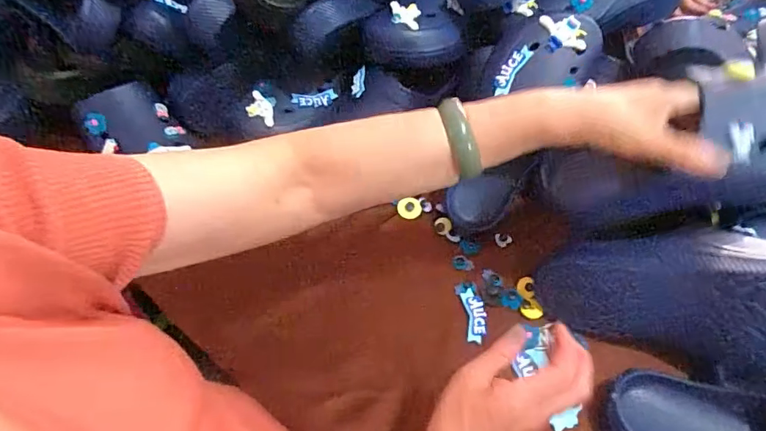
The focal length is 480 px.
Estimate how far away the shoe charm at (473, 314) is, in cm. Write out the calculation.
Endpoints: (467, 283), (480, 345)
Physical size ~ 6.8 cm
Size in pixels = sqrt((480 - 467)**2 + (345 - 283)**2) = 63 px
Distance from the camera = focal length * physical size / size in pixels = 480 * 6.8 / 63 = 51.8 cm
